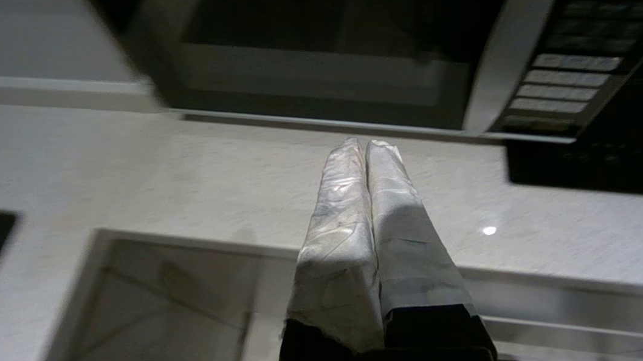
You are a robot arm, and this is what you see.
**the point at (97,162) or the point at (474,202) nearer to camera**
The point at (474,202)

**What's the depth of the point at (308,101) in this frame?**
Approx. 45 centimetres

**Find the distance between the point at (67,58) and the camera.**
Approx. 52 centimetres

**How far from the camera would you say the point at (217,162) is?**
Approx. 51 centimetres

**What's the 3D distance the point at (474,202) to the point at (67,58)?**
Approx. 55 centimetres

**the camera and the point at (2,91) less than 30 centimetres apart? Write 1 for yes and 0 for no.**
0

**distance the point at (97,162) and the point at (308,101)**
Approx. 31 centimetres

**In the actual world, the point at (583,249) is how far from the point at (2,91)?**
Approx. 80 centimetres

